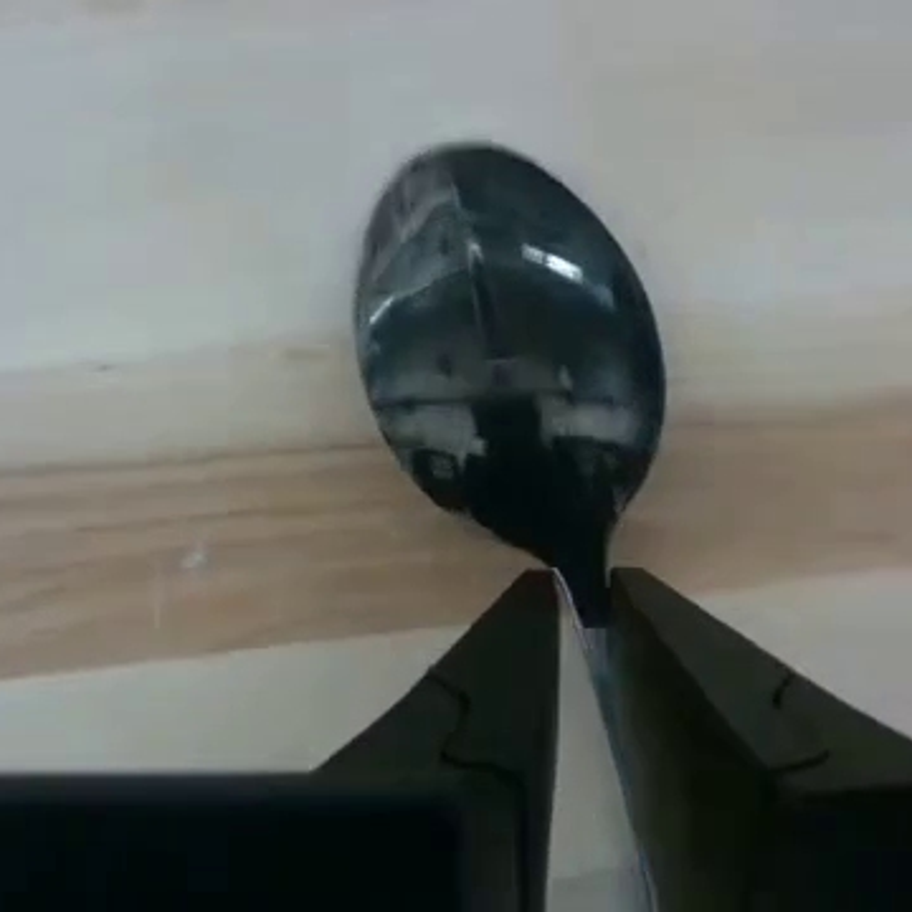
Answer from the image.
### my fingertips and the dark shiny spoon at <502, 312>: how far apart?
0.040 m

